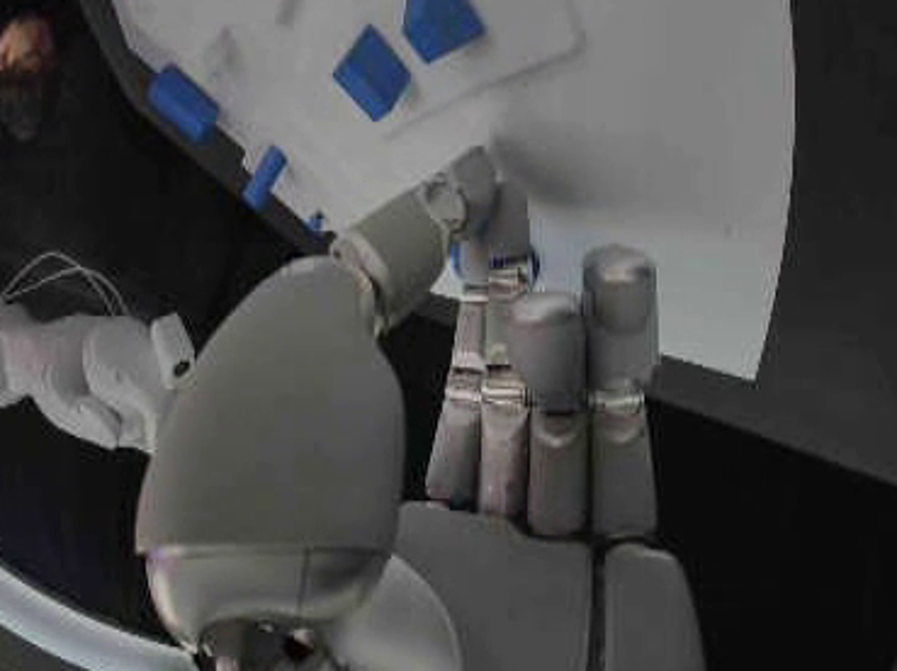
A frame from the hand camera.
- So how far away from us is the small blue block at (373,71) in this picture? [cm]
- 9.5 cm.
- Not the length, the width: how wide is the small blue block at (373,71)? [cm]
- 2.0 cm.
